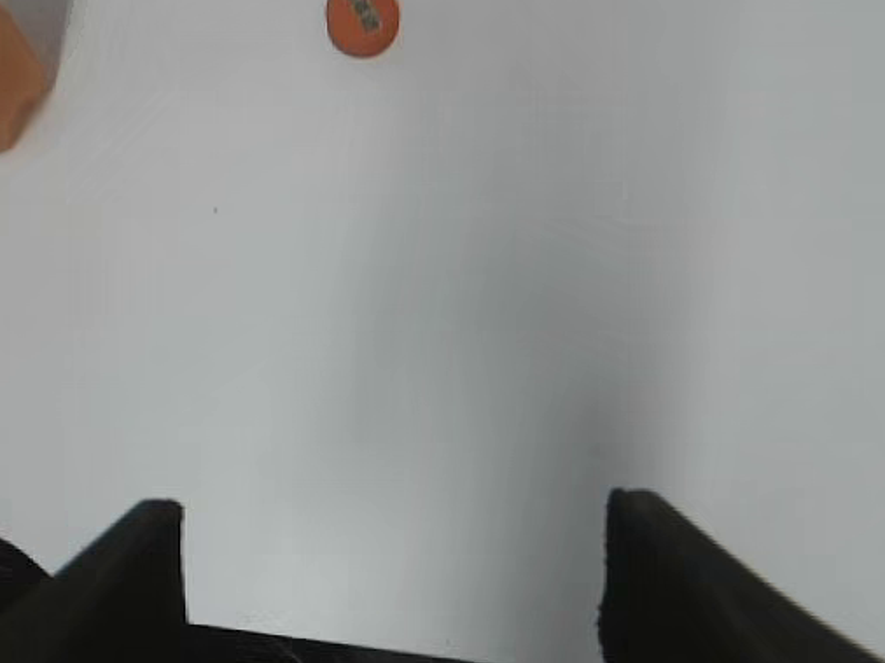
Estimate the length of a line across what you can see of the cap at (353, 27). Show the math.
Physical size ≈ 2.9 cm
Opposite edges: (327, 27), (399, 27)
Size in pixels = 399 − 327 = 72 px
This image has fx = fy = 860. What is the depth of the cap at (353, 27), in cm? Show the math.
Distance from the camera = focal length × physical size ÷ size in pixels = 860 × 2.9 ÷ 72 = 34.6 cm
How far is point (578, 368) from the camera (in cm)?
34.3
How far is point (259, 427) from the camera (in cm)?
34.1
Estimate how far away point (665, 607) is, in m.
0.10
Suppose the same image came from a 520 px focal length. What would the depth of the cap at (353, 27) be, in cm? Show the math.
Distance from the camera = focal length × physical size ÷ size in pixels = 520 × 2.9 ÷ 72 = 20.9 cm
